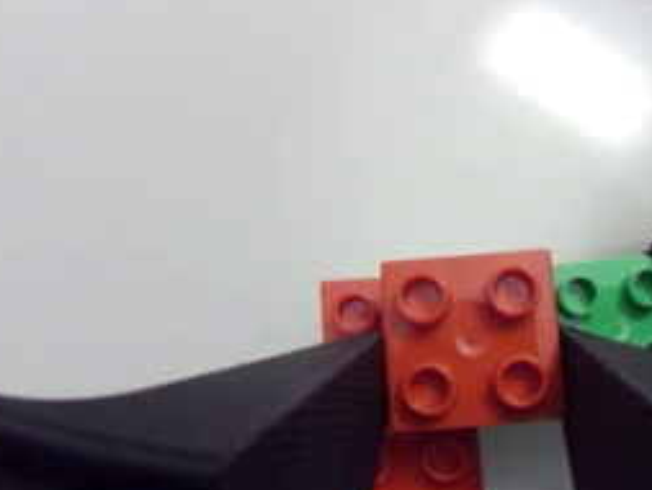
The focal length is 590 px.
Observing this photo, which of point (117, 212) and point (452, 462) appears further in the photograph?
point (117, 212)

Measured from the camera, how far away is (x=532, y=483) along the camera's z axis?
16.3 centimetres

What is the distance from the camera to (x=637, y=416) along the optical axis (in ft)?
0.187

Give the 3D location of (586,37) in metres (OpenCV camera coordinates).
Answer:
(0.094, -0.076, 0.189)

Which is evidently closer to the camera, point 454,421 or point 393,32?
point 454,421

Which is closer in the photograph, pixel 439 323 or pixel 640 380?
pixel 640 380

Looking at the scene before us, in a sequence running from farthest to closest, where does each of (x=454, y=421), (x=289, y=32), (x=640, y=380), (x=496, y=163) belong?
(x=289, y=32) → (x=496, y=163) → (x=454, y=421) → (x=640, y=380)

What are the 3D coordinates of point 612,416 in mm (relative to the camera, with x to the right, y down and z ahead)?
(36, 23, 67)

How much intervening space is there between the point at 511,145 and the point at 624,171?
41 millimetres

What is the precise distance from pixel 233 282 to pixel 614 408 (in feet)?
0.465

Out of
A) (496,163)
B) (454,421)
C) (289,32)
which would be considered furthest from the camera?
(289,32)

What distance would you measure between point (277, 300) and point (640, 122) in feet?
0.455

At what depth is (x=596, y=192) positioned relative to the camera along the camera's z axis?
0.584 ft

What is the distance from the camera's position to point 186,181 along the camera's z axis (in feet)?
0.657

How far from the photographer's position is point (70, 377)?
0.635 ft

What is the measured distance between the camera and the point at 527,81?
0.621ft

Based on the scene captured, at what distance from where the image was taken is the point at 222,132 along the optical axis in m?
0.202

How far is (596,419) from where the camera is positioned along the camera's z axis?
74 mm

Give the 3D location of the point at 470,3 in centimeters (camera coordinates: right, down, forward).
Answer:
(5.1, -8.9, 19.8)

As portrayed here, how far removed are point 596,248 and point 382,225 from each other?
70 millimetres

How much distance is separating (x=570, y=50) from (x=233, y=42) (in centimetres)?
12.5

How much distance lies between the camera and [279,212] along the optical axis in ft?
0.633

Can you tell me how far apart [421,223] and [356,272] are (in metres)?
0.026
